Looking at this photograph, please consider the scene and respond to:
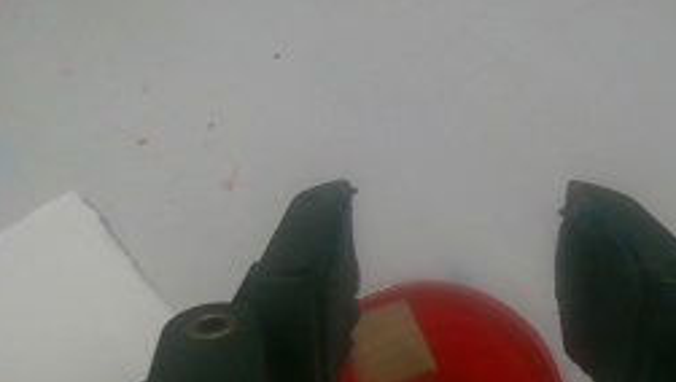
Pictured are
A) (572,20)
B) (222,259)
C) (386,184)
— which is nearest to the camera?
(222,259)

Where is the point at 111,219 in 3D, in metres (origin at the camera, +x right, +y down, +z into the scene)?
(-0.081, 0.010, 0.223)

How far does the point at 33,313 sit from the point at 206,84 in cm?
12.1

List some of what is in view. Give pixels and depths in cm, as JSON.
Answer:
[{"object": "stamp", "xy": [391, 375], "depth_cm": 13.0}]

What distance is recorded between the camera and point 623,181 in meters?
0.23

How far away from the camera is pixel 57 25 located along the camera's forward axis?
0.30 meters

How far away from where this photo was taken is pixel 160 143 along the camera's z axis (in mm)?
248

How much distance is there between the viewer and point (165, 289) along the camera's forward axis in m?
0.20

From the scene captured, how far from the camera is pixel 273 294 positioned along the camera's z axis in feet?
0.25

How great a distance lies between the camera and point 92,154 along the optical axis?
0.24 metres

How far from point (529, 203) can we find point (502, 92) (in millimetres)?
67

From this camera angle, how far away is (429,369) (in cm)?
13.0

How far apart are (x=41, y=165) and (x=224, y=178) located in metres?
0.07

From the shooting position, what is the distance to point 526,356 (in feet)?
0.55

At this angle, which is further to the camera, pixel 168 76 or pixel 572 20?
pixel 572 20

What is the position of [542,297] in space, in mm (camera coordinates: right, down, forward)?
(72, 37, 197)

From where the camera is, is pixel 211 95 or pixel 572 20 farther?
pixel 572 20

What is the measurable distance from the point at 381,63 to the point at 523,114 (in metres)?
0.07
